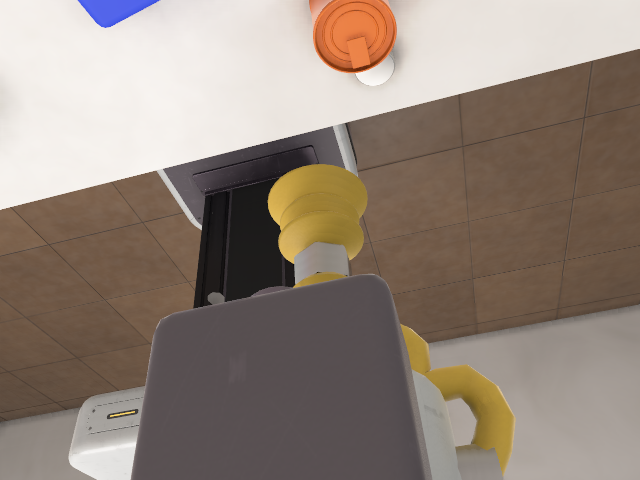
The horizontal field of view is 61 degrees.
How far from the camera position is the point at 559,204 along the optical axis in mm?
1894

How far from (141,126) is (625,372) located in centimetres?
236.7

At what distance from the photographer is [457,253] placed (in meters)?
2.067

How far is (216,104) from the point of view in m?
0.502

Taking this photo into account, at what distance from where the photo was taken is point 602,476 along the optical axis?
2.048 meters

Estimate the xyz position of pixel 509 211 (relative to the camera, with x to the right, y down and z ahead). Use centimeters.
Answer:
(66.9, -10.1, 190.5)

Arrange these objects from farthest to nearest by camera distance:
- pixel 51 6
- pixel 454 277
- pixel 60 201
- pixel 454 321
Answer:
pixel 454 321 > pixel 454 277 > pixel 60 201 > pixel 51 6

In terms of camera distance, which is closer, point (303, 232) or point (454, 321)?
point (303, 232)

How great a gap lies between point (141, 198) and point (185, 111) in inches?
51.97

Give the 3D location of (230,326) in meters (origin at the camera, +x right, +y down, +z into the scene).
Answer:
(-0.011, 0.011, 0.067)

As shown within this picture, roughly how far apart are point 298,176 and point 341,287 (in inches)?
2.52

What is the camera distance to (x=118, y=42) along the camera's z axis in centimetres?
45.0

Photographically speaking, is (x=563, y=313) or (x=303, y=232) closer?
(x=303, y=232)

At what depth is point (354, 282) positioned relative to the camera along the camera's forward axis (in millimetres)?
66

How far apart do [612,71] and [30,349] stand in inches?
97.23

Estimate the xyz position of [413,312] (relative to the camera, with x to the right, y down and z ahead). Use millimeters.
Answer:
(409, 317, 2362)

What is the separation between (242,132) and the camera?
0.528 meters

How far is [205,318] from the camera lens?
0.069 m

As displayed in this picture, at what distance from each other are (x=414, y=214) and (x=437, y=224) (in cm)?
10.8

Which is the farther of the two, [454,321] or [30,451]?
[30,451]

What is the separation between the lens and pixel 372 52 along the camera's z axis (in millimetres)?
410

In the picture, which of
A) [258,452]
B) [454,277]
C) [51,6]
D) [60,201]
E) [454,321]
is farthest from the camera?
[454,321]

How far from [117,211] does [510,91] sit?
1.277 metres
